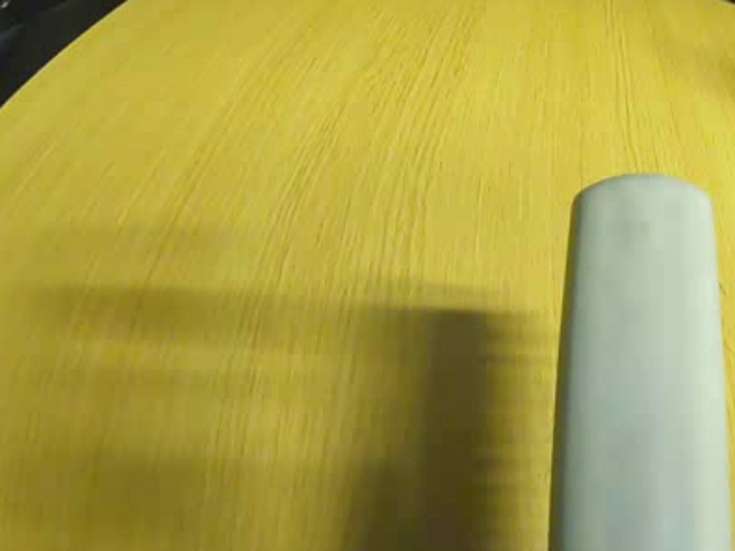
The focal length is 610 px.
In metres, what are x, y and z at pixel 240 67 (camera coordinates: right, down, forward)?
(-0.091, -0.143, 0.344)

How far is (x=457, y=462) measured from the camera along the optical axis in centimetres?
20.6

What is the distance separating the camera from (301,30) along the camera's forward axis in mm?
372

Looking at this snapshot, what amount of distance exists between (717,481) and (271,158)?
261 mm

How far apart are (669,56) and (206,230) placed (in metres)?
0.37

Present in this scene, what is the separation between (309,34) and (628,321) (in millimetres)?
339

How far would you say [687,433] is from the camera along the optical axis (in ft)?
0.31

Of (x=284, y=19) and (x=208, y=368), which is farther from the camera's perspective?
(x=284, y=19)

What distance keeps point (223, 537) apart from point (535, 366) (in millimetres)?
144

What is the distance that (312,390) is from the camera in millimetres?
223

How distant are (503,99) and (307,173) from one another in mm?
132

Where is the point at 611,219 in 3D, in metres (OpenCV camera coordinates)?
(0.055, -0.016, 0.129)

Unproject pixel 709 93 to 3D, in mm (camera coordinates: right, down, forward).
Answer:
(236, -170, 380)

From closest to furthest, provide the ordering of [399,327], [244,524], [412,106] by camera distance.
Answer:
1. [244,524]
2. [399,327]
3. [412,106]

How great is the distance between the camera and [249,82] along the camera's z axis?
1.095ft

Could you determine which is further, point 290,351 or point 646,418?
point 290,351

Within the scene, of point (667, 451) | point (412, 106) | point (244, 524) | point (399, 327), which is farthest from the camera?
point (412, 106)

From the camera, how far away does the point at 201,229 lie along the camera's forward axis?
0.875 ft

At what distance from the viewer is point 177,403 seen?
216 millimetres

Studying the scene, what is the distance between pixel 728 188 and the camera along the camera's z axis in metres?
0.31

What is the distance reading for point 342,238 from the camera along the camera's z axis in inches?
10.53

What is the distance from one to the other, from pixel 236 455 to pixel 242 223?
0.12 m

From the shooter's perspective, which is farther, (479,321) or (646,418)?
(479,321)
